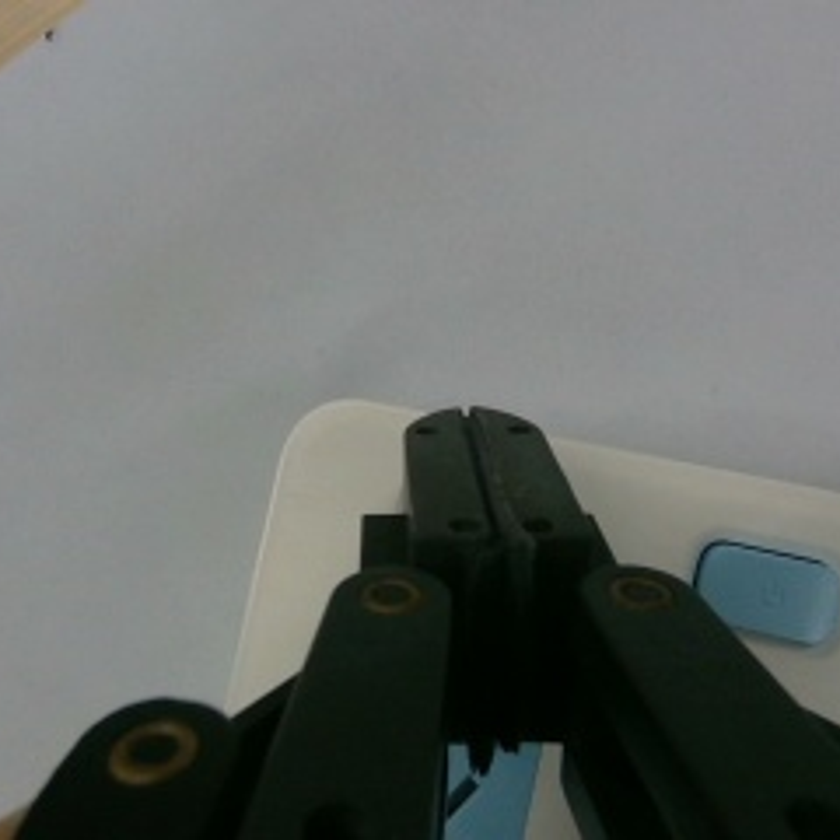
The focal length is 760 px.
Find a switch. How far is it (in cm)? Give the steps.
Location: (775, 589)
Endpoints: (759, 630), (778, 555)
Apparent size = sqrt((778 - 759)**2 + (630 - 555)**2) = 77 px
Physical size ~ 1.0 cm
Depth = focal length * physical size / apparent size = 760 * 1.0 / 77 = 9.9 cm
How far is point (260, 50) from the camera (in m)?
0.167
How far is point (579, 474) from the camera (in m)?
0.110
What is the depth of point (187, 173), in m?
0.167
